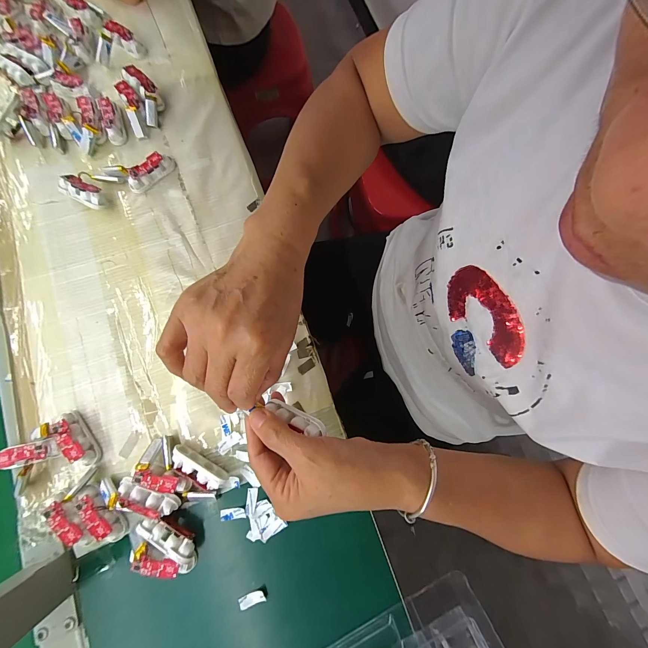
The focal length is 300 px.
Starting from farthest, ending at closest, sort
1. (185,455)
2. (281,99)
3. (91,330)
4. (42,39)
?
(281,99) > (42,39) > (91,330) > (185,455)

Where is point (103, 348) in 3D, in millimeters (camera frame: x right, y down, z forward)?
(-249, 27, 337)

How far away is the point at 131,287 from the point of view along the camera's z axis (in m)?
0.35

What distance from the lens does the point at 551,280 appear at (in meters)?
0.21

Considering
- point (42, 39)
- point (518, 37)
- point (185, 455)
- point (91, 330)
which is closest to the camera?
point (518, 37)

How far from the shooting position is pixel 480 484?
0.25m

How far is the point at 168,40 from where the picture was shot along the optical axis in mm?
412

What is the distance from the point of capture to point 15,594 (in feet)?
0.81

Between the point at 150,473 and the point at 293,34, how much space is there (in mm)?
988

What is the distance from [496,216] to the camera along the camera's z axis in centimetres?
22.8

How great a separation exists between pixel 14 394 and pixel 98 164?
0.964 ft

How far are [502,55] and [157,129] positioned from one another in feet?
1.32

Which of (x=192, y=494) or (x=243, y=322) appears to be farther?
(x=192, y=494)

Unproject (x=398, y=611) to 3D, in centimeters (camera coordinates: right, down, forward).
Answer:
(7.2, 28.0, 29.0)

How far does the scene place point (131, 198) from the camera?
375 millimetres

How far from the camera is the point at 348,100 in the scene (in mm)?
268

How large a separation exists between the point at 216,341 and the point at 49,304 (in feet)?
0.96

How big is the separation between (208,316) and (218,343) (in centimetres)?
1.9

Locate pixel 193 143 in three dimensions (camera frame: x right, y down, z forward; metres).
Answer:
(-0.171, -0.236, 0.389)

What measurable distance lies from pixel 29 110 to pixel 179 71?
190 millimetres

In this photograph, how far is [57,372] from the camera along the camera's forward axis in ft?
1.09

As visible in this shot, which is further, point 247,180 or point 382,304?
point 382,304

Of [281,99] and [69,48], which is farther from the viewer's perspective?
[281,99]
